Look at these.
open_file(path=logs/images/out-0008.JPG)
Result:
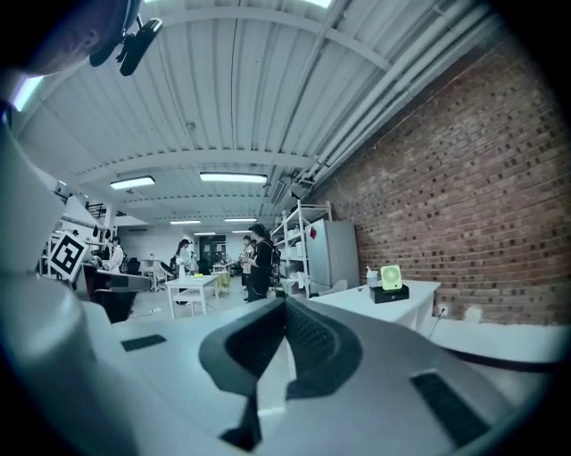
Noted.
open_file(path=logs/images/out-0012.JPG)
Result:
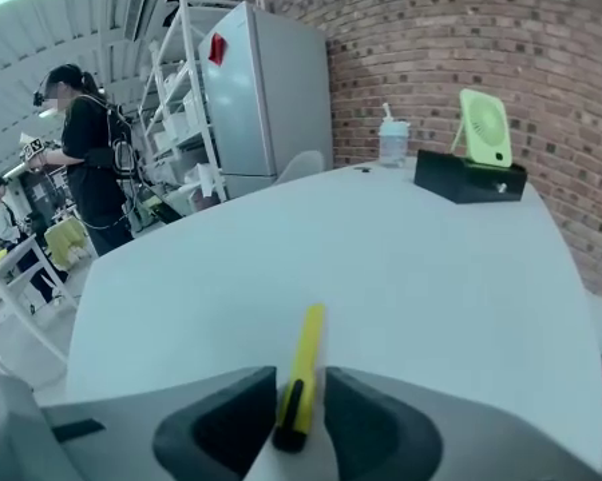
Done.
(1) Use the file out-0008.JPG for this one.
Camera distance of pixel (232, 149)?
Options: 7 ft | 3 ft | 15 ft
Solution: 7 ft
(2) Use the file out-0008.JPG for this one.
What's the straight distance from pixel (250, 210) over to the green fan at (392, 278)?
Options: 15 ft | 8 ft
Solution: 15 ft
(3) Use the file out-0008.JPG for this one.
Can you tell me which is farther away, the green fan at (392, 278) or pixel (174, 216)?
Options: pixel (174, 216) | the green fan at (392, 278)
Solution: pixel (174, 216)
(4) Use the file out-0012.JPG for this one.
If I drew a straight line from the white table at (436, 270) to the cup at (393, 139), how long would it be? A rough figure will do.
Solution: 2 ft
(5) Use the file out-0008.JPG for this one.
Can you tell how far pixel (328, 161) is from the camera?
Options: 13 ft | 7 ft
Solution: 7 ft
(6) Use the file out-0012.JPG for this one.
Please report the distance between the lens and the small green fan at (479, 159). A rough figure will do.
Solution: 1 ft
